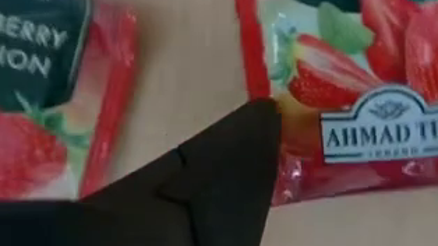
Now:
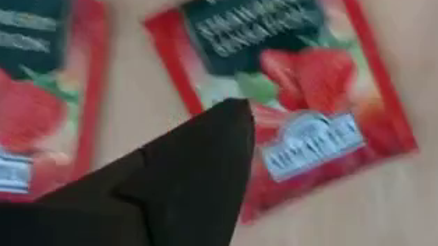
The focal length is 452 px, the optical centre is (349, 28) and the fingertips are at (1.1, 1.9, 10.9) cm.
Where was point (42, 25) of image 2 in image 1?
[44, 39]
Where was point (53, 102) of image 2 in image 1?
[49, 144]
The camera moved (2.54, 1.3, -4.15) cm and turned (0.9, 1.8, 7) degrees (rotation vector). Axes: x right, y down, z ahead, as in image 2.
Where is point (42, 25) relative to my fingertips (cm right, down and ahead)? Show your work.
In image 1: (44, 39)
Lens distortion: small
Without the rotation = (44, 39) rotated by (-0.9, -1.8, -7) degrees = (27, 85)
Disparity in y = 85 - 25 = 60 px
Pixels from centre = 85 - 28 = 57 px
Depth = (focal length × move down - pixels from centre × move ahead) / disparity = (452 × 1.3 - 57 × (-4.15)) / 60 = (587.6 - (-236.55)) / 60 = 824.15 / 60 = 13.7 cm
Right of the camera = (x - centre x) × depth / focal length = (42 - 349) × 13.7 / 452 = -9.3 cm
Down from the camera = (y - centre y) × depth / focal length = (25 - 28) × 13.7 / 452 = -0.1 cm
Offset = (right, down, depth) - fingertips = (-9.3, -0.1, 13.7) - (1.1, 1.9, 10.9) = (-10.4, -2.0, 2.8) cm
Would the fingertips close on that exact spot? no
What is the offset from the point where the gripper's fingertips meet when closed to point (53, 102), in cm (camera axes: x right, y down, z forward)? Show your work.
In image 1: (49, 144)
Lens distortion: small
Without the rotation = (49, 144) rotated by (-0.9, -1.8, -7) degrees = (44, 192)
Disparity in y = 192 - 102 = 90 px
Pixels from centre = 192 - 28 = 164 px
Depth = (focal length × move down - pixels from centre × move ahead) / disparity = (452 × 1.3 - 164 × (-4.15)) / 90 = (587.6 - (-680.6)) / 90 = 1268.2 / 90 = 14.1 cm
Right of the camera = (x - centre x) × depth / focal length = (53 - 349) × 14.1 / 452 = -9.2 cm
Down from the camera = (y - centre y) × depth / focal length = (102 - 28) × 14.1 / 452 = 2.3 cm
Offset = (right, down, depth) - fingertips = (-9.2, 2.3, 14.1) - (1.1, 1.9, 10.9) = (-10.3, 0.4, 3.2) cm
Would the fingertips close on that exact spot? no
